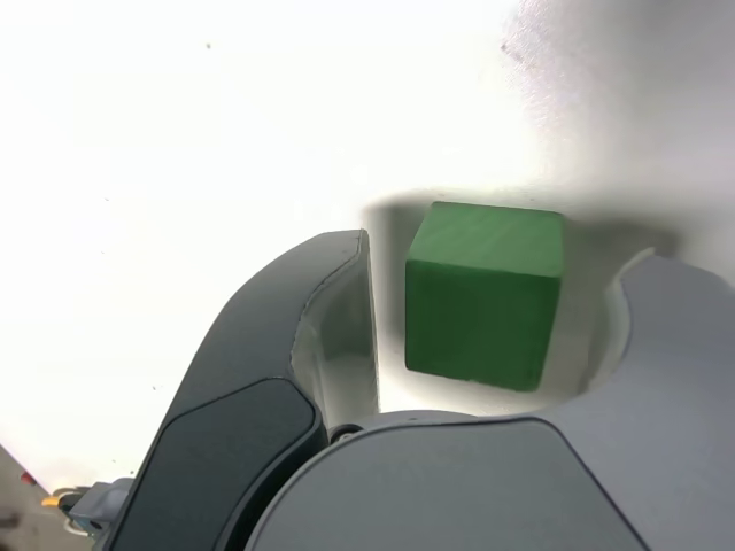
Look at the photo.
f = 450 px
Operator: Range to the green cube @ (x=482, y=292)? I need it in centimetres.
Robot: about 11.5 cm
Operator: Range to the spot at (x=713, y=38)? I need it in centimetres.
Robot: about 10.5 cm
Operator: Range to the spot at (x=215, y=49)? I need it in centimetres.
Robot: about 14.7 cm
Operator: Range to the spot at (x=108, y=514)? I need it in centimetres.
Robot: about 34.8 cm
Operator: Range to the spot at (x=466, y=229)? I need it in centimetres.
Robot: about 13.0 cm
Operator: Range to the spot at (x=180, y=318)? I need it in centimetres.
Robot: about 22.8 cm
